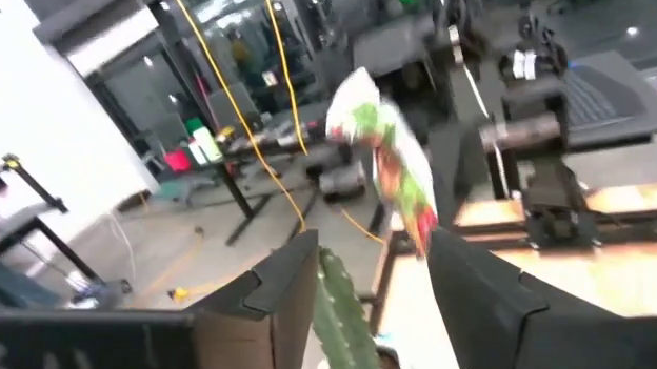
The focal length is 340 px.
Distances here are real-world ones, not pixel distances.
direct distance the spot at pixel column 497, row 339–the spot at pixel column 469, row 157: 0.18 m
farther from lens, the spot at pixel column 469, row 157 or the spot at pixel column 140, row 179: The spot at pixel column 140, row 179
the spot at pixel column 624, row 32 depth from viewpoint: 2.87 m
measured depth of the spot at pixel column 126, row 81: 4.49 m
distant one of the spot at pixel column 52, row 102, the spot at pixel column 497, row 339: The spot at pixel column 52, row 102
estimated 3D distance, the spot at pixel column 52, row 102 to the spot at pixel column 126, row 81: 0.88 m
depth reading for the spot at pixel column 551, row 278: 0.64 m
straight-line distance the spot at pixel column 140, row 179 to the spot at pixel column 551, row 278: 5.61 m
